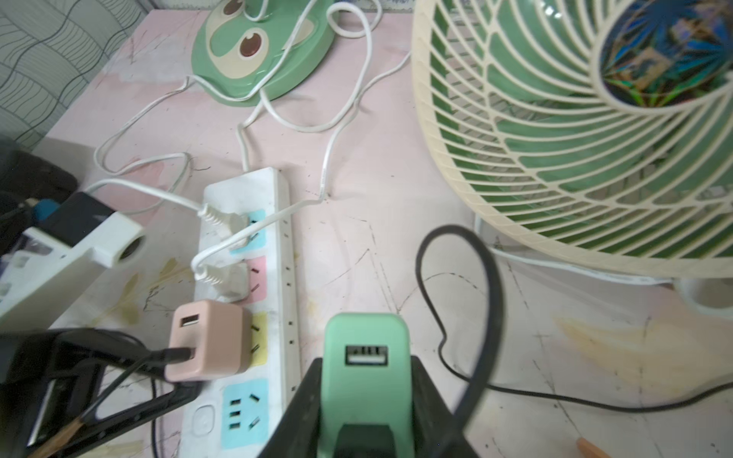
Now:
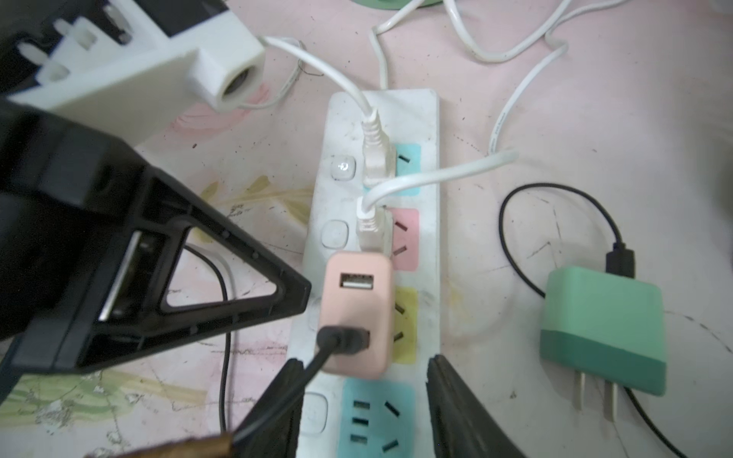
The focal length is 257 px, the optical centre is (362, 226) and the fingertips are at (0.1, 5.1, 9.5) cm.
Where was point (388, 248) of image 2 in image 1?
[243, 289]
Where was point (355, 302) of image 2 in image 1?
[187, 333]
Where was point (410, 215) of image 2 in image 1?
[261, 260]
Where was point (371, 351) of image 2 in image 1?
[195, 359]
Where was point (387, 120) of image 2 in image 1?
[240, 198]
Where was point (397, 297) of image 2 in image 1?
[252, 321]
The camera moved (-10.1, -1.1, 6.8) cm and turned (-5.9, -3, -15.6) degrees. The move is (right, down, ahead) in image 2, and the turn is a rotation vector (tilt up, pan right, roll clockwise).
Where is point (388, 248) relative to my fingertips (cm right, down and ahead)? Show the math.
In image 1: (243, 289)
Lens distortion: small
With the camera's turn undone = (243, 289) rotated by (5.9, 3, 15.6) degrees = (252, 230)
Disparity in x = 252 - 388 = -136 px
Pixels from centre = 252 - 362 = -110 px
Depth = (focal length * move right - pixels from centre * move ahead) / disparity = (257 * (-10.1) - (-110) * 6.8) / (-136) = (-2595.7 - (-748)) / (-136) = -1847.7 / (-136) = 13.6 cm
Right of the camera = (x - centre x) * depth / focal length = (388 - 362) * 13.6 / 257 = 1.4 cm
Down from the camera = (y - centre y) * depth / focal length = (248 - 226) * 13.6 / 257 = 1.2 cm
Offset = (right, down, depth) - fingertips = (1.4, 1.2, 13.6) - (0.1, 5.1, 9.5) = (1.3, -3.9, 4.1) cm
Between the fingers? no
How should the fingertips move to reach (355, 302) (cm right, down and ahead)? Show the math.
In image 1: (187, 333)
Lens distortion: small
With the camera's turn undone = (187, 333) rotated by (5.9, 3, 15.6) degrees = (193, 255)
Disparity in x = 193 - 355 = -162 px
Pixels from centre = 193 - 362 = -169 px
Depth = (focal length * move right - pixels from centre * move ahead) / disparity = (257 * (-10.1) - (-169) * 6.8) / (-162) = (-2595.7 - (-1149.2)) / (-162) = -1446.5 / (-162) = 8.9 cm
Right of the camera: about -0.3 cm
Down from the camera: about 2.4 cm
Offset = (right, down, depth) - fingertips = (-0.3, 2.4, 8.9) - (0.1, 5.1, 9.5) = (-0.4, -2.7, -0.6) cm
Between the fingers? no
